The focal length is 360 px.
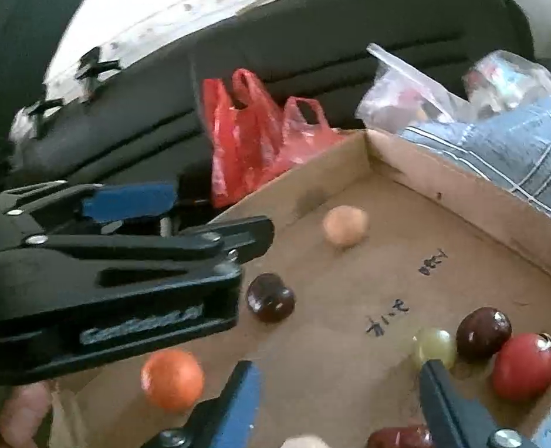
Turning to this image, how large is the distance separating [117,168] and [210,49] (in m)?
0.461

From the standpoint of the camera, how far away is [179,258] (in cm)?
10.8

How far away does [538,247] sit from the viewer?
0.558 feet

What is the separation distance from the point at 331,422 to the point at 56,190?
18.1cm

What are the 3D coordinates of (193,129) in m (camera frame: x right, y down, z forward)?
(-0.244, -0.280, 1.028)

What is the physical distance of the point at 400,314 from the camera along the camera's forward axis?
185mm

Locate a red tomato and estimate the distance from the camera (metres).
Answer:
(524, 373), 0.120 metres

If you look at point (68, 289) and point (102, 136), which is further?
point (102, 136)

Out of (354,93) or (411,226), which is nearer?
(411,226)

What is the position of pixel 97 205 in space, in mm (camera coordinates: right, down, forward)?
(-91, -12, 170)

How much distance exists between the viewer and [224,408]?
0.085 meters

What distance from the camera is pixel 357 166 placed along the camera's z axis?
0.273 m

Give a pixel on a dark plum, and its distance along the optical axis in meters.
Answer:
(482, 333), 0.144 meters

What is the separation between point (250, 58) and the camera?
0.957 m

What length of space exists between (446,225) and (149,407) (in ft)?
0.724

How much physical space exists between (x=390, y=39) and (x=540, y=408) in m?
1.022

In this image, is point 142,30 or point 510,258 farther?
point 142,30

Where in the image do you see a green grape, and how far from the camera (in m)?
(435,347), 0.151 m

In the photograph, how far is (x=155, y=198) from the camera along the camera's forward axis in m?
0.199

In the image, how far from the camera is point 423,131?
0.318 metres

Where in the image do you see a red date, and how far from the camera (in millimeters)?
(401, 446), 123 millimeters
